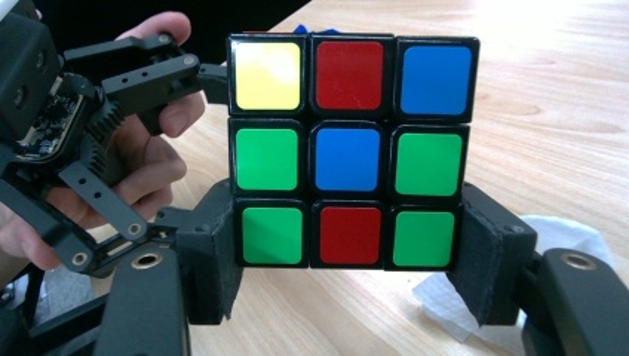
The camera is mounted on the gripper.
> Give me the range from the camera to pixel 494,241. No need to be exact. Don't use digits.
Seven centimetres
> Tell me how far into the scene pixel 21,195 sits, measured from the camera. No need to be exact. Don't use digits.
Thirteen centimetres
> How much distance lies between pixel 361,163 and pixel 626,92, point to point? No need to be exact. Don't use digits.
Twenty-eight centimetres
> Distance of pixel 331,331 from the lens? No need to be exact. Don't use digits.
Nineteen centimetres
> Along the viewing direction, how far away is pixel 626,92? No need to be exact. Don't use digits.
Twenty-four centimetres
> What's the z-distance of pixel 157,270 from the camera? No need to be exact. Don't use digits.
Six centimetres
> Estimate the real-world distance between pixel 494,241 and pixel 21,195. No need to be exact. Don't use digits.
Seventeen centimetres
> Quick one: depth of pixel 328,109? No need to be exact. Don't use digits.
Eight centimetres
